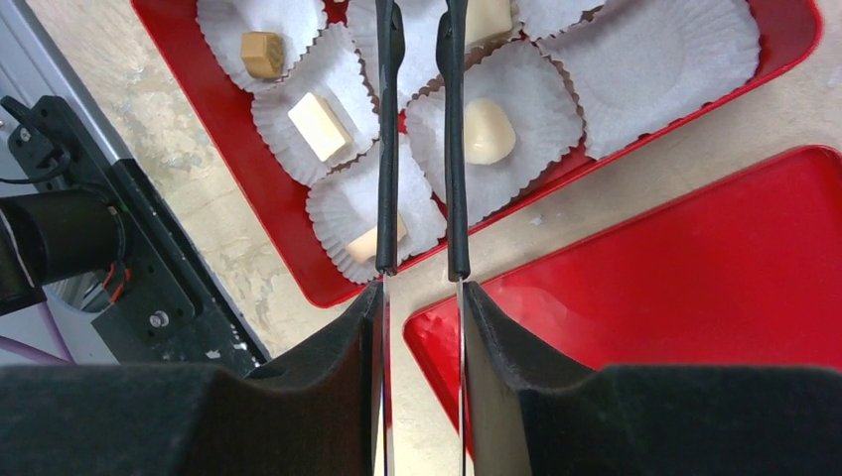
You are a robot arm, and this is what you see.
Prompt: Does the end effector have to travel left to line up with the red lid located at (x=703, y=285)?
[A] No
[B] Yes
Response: A

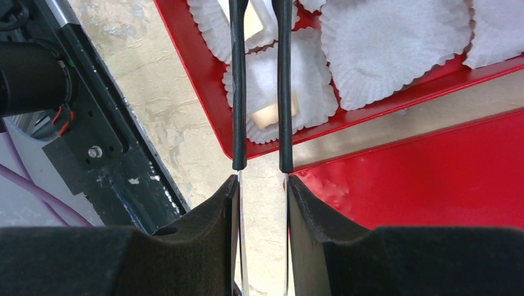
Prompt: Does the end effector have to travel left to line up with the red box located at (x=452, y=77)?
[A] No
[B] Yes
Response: A

